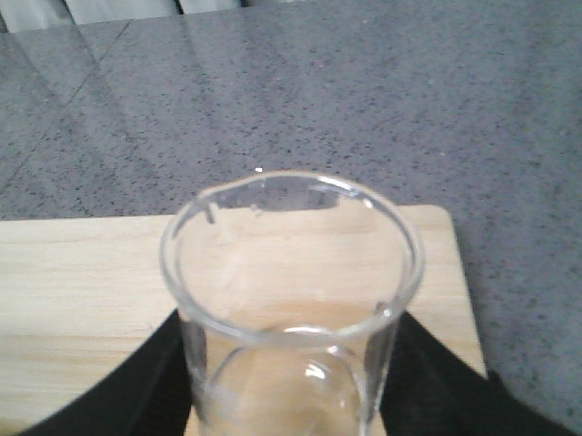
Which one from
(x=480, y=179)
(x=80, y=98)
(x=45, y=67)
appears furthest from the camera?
(x=45, y=67)

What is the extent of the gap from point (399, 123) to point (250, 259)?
0.213 metres

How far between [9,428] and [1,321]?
0.055m

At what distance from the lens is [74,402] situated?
7.5 centimetres

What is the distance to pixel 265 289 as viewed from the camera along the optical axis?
12.6 cm

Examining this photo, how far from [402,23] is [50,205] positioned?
30.9 cm

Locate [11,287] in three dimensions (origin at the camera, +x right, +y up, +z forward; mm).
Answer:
(-133, -33, 226)

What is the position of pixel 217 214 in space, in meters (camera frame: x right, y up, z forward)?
(-0.017, 0.001, 0.106)

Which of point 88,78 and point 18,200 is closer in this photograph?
point 18,200

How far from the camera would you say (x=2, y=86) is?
0.428 meters

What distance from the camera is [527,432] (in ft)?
0.214

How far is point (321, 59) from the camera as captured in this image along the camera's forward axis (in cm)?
37.7

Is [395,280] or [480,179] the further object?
[480,179]

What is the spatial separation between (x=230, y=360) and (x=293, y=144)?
0.702ft

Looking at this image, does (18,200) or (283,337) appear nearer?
(283,337)

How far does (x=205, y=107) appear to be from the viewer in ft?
1.156

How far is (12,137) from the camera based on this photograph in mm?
361

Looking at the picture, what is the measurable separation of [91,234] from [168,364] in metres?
0.178

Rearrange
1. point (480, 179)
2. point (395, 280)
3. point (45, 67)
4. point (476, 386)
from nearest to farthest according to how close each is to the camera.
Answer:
point (476, 386) → point (395, 280) → point (480, 179) → point (45, 67)

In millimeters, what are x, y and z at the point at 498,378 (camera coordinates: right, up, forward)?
(77, -59, 176)

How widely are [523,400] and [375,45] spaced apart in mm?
292

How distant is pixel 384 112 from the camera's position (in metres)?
0.312

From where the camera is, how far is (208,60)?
40.4 centimetres
